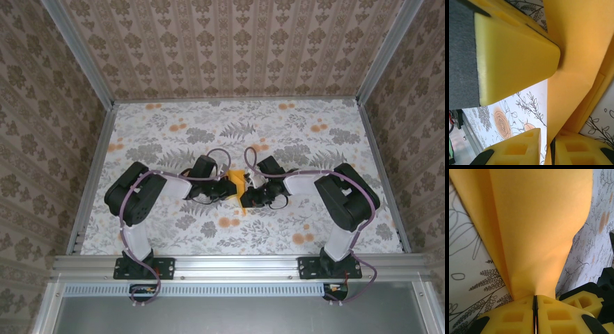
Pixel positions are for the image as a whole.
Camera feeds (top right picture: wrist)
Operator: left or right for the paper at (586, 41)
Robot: My answer: right.
